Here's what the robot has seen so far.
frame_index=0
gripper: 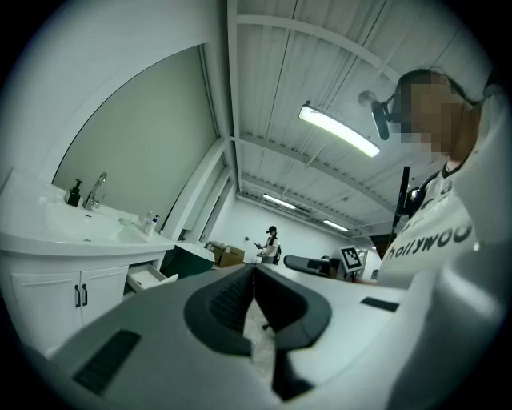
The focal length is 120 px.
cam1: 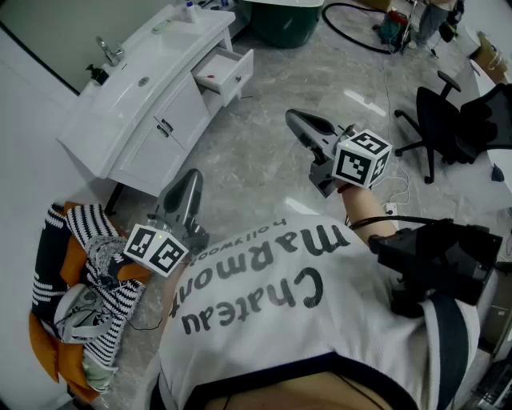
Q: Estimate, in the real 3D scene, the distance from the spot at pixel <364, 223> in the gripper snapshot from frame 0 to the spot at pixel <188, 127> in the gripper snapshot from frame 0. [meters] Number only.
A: 5.41
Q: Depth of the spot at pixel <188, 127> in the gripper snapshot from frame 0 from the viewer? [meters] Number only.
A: 1.24
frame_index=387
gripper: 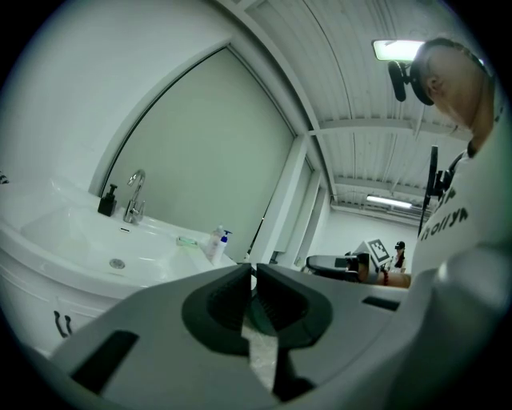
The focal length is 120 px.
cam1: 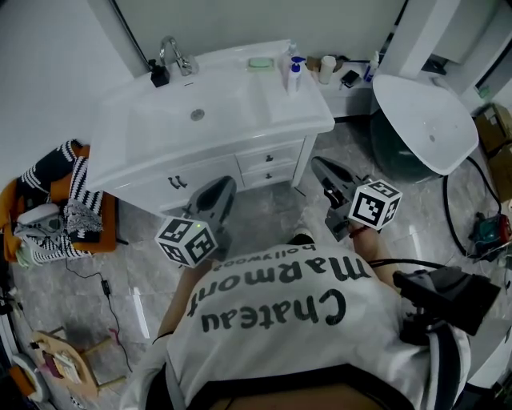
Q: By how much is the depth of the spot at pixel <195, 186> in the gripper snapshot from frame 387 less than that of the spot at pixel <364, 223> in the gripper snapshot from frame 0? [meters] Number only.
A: 2.54
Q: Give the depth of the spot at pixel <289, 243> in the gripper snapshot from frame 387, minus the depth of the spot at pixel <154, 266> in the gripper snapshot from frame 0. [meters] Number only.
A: 1.39
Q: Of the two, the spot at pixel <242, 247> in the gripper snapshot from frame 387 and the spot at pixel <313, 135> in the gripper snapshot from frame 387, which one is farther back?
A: spot at pixel <313, 135> in the gripper snapshot from frame 387
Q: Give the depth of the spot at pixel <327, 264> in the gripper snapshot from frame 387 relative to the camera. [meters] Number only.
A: 0.21
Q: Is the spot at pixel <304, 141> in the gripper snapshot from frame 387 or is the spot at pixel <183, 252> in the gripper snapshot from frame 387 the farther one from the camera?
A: spot at pixel <304, 141> in the gripper snapshot from frame 387
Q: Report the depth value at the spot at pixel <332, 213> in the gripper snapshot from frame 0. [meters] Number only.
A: 3.55
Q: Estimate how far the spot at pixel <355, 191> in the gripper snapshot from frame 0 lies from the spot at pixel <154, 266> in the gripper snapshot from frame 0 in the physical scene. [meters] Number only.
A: 3.26
